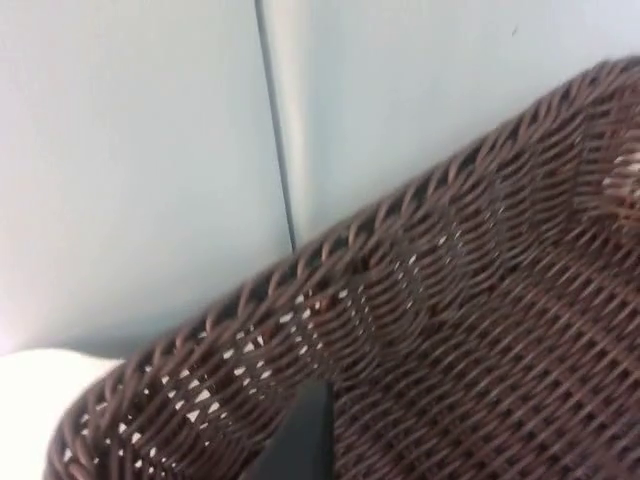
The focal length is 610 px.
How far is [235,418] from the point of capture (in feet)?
0.727

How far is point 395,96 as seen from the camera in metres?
0.257

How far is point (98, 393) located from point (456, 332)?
0.464ft

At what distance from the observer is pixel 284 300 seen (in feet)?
0.683

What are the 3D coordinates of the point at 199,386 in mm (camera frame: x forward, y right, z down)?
(206, -42, 45)

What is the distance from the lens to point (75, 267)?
250 mm

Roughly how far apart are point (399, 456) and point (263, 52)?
154 millimetres

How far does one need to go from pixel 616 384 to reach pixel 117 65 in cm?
21.5

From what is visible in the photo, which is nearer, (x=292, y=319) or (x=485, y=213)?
(x=292, y=319)

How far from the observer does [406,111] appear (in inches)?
10.50

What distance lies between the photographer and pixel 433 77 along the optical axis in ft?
0.848

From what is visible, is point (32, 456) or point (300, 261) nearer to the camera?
point (300, 261)

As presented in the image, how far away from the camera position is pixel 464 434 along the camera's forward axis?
0.234 m

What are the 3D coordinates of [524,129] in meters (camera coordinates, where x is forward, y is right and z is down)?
(0.239, 0.077, -0.047)

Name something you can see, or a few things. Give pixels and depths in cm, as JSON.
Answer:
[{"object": "grey partition", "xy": [131, 150], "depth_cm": 21.7}]

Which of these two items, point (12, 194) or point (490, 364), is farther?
point (490, 364)

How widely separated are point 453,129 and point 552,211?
60 mm

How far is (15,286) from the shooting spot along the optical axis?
0.243 m
